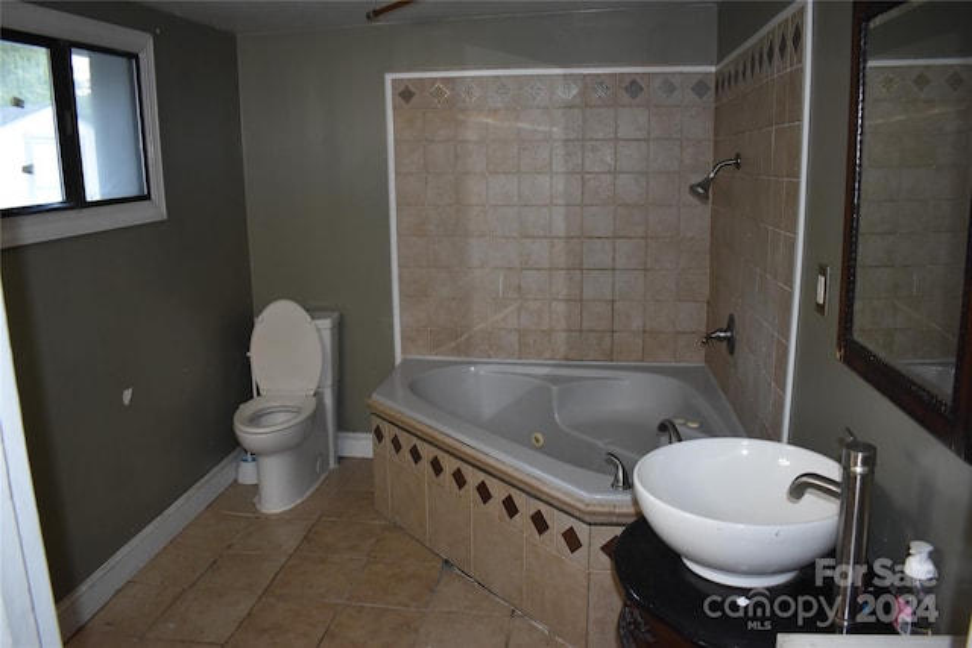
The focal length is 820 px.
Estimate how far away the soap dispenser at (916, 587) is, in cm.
141.9
